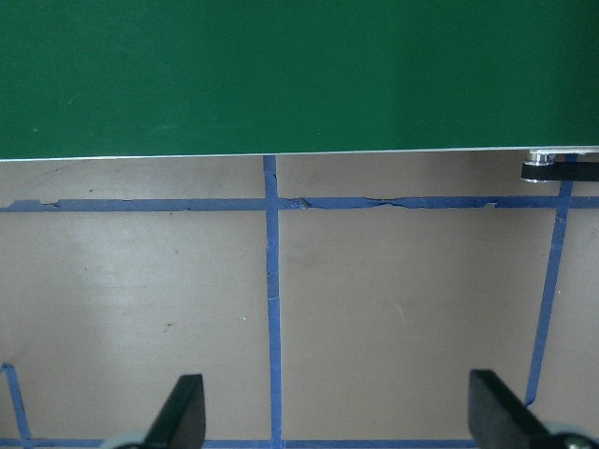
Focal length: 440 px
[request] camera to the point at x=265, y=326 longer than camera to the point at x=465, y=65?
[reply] Yes.
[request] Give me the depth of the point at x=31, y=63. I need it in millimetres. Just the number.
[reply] 260
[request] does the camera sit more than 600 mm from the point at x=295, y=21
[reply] No.
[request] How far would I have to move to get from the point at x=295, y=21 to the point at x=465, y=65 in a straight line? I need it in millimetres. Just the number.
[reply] 104
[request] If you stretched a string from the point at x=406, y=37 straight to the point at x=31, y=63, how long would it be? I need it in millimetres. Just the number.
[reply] 224
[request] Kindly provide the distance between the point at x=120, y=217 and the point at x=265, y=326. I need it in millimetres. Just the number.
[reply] 155
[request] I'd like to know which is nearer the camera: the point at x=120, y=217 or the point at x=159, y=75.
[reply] point at x=159, y=75
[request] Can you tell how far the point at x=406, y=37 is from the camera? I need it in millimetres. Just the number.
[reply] 254
